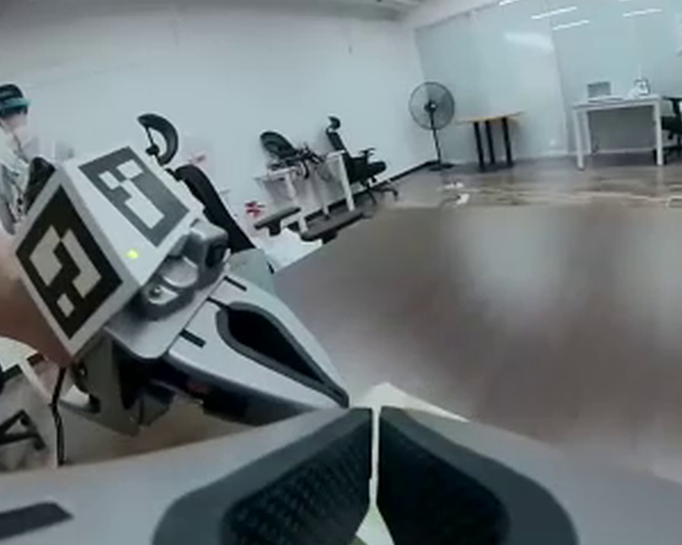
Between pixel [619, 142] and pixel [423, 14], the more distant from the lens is pixel [423, 14].
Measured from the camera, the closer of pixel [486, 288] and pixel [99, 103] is pixel [486, 288].
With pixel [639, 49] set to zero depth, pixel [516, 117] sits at 159 centimetres.
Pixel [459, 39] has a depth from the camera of 441 centimetres.
